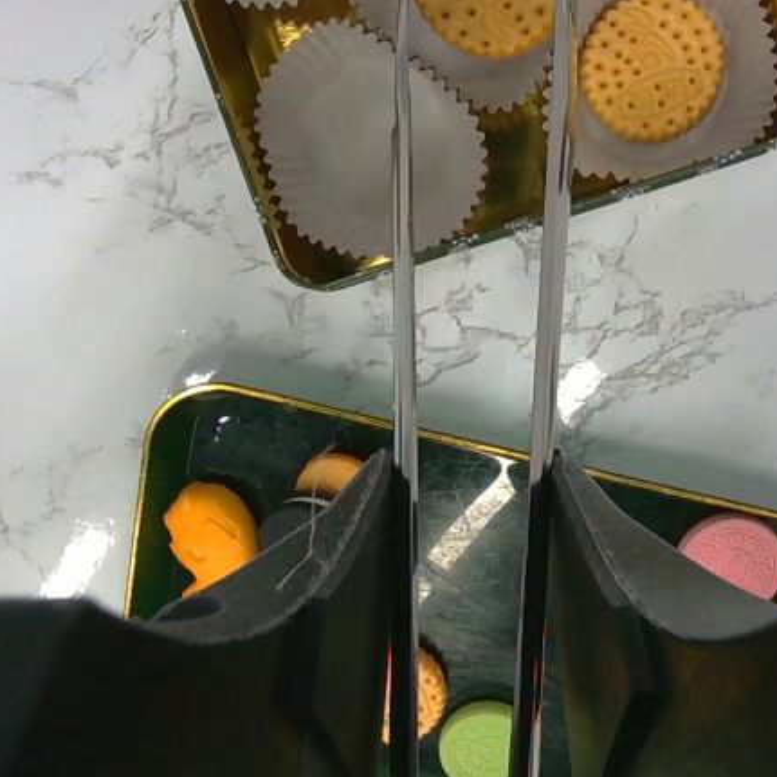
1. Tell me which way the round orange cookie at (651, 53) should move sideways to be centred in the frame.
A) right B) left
B)
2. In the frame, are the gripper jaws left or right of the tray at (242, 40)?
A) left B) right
B)
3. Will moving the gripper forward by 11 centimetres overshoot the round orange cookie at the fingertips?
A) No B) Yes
A)
